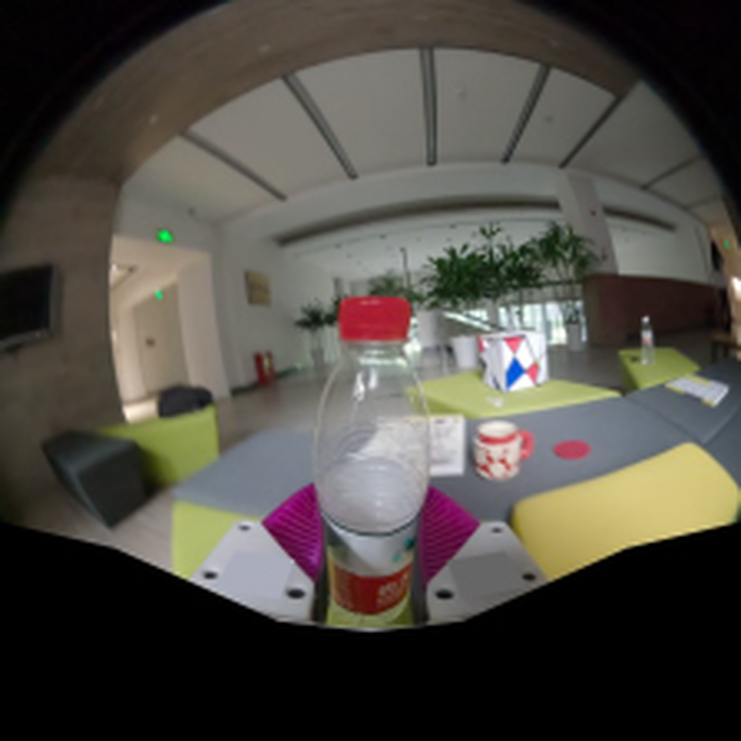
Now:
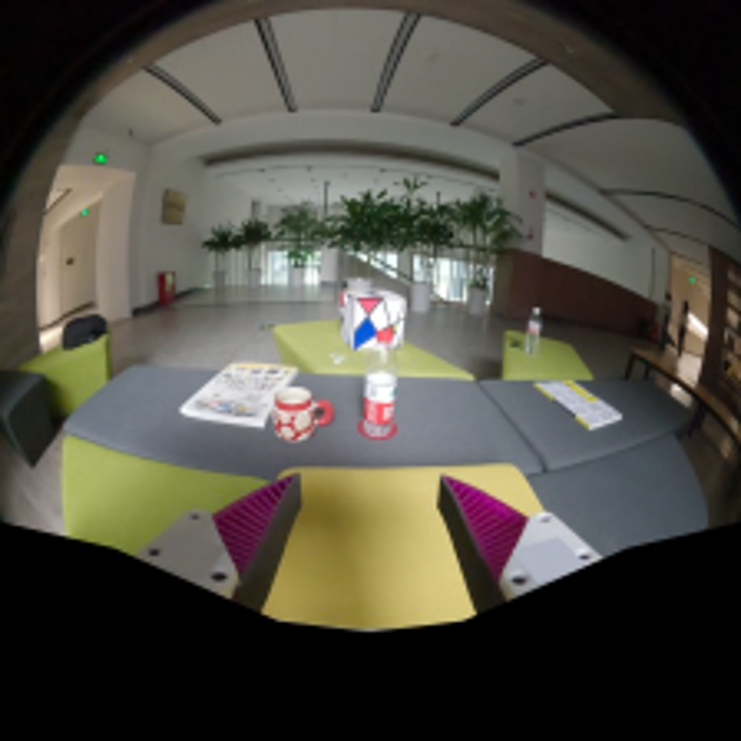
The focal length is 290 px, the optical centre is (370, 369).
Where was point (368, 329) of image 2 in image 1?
[516, 368]
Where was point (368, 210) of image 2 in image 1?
[456, 265]
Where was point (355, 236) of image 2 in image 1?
[451, 294]
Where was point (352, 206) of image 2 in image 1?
[440, 265]
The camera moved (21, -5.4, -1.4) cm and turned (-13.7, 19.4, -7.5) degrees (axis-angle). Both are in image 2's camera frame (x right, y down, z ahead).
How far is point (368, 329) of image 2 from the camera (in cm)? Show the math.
Same point in image 1: (516, 368)
Lens distortion: too large to triangulate
Depth ~ 109.9 cm
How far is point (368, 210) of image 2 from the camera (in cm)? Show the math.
Same point in image 1: (456, 265)
Lens distortion: too large to triangulate
Depth ~ 339.6 cm
